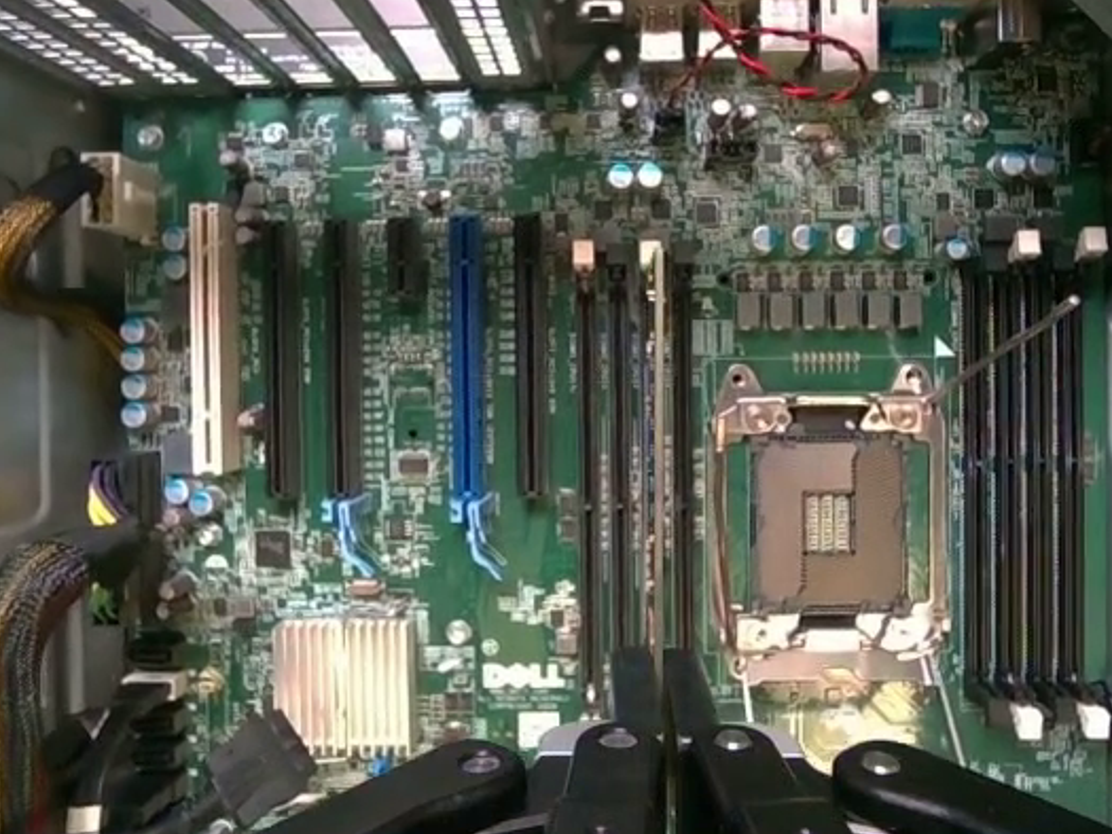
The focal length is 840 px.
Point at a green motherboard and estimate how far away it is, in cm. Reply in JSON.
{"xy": [397, 538], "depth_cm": 27.4}
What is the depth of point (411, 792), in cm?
8.7
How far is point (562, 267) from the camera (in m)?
0.273
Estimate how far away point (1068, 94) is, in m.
0.269
